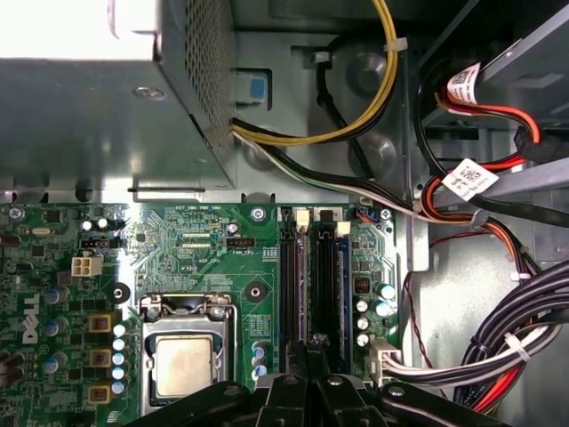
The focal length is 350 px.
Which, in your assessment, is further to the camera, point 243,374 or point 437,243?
point 437,243

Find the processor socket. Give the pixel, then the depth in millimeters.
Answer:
[182,360], 186 millimeters

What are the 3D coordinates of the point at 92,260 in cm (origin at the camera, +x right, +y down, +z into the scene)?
(-10.0, 2.2, 18.3)

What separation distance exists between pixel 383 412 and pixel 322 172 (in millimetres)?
144

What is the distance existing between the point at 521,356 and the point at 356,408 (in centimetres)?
9.8

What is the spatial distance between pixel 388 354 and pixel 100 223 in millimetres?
162

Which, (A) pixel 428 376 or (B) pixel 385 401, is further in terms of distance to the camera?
(A) pixel 428 376

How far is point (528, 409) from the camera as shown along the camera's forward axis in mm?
218

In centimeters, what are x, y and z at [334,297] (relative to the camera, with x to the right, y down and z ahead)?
(2.6, 4.0, 18.0)

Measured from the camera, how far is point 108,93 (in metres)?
0.071

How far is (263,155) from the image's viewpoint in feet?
0.691

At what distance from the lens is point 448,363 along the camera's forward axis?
0.707 ft

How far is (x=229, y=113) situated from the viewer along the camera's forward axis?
17.7 centimetres

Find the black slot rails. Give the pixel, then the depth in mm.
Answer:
[326,285], 184 mm

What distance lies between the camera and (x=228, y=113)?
0.167 meters

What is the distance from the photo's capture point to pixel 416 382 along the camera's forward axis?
16.0 cm

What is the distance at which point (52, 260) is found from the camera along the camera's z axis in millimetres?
191

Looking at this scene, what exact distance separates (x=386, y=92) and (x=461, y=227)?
112mm

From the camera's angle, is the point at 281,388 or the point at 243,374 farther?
the point at 243,374
